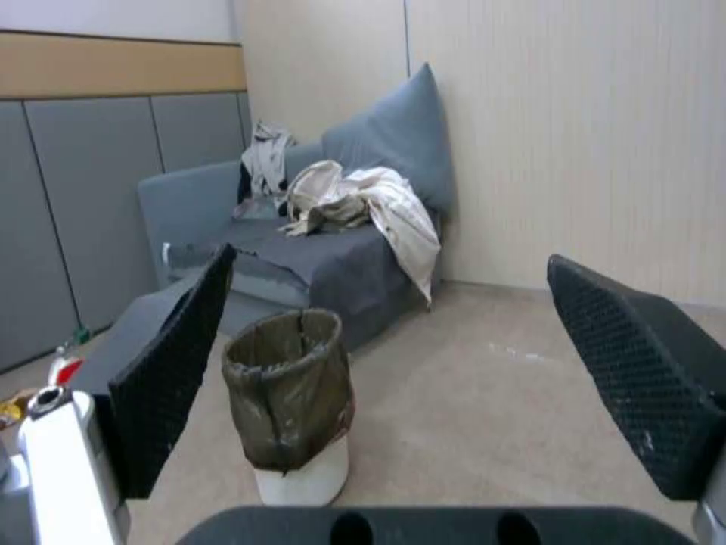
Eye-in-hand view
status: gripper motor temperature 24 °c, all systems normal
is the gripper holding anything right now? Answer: no, it's empty
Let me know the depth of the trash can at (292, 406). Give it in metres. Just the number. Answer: 0.64
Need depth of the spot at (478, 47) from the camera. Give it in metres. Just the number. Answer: 1.38
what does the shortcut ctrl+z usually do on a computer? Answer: undoes the last action
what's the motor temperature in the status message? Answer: the motor temperature is 24 °c.
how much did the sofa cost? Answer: can't tell from the photo
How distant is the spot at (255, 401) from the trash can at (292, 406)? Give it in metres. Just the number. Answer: 0.06
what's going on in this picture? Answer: an open gripper faces a room with a blue-grey sofa that has clothes and a big cushion on it, plus a white bin with a dark brown cover standing on the floor.
